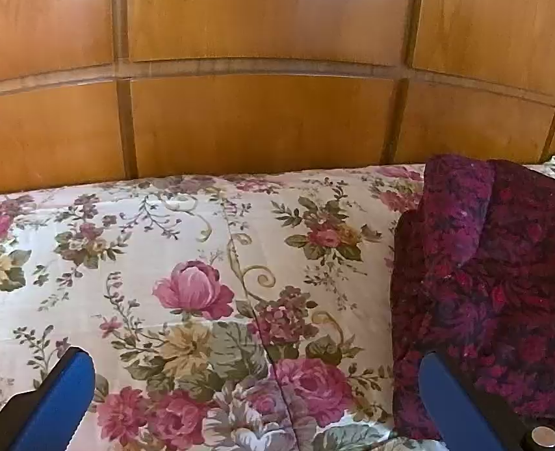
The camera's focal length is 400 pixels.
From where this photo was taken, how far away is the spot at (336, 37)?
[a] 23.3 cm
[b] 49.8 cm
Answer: b
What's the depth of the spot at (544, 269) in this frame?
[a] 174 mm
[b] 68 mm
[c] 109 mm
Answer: a
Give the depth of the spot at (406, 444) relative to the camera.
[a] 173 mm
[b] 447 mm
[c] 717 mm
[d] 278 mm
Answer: a
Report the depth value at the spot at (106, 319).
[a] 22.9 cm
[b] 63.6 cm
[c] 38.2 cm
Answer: a
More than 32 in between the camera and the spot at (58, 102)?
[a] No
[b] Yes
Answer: a
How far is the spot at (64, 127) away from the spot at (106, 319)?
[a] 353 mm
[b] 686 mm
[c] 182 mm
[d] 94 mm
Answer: a
